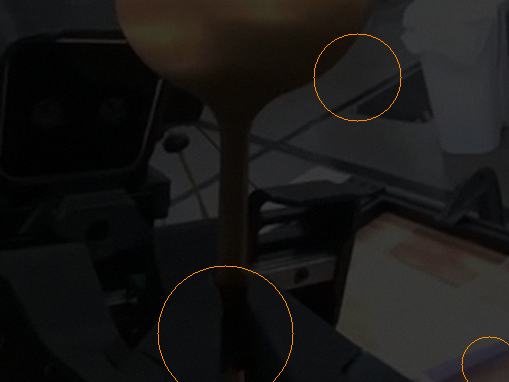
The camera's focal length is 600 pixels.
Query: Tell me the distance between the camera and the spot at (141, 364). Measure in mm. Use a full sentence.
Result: Along the camera's viewing axis, the spot at (141, 364) is 70 millimetres out.
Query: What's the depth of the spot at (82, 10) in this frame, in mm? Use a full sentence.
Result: From the lens, the spot at (82, 10) is about 153 millimetres away.
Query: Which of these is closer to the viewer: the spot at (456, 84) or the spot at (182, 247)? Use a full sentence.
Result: Checking the spot at (456, 84) against the spot at (182, 247), the one with less depth is the spot at (182, 247).
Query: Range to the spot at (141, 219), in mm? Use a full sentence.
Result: The estimated depth of the spot at (141, 219) from the camera is 168 millimetres.
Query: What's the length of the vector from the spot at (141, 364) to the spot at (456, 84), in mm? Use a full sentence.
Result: The distance from the spot at (141, 364) to the spot at (456, 84) is 2514 millimetres.
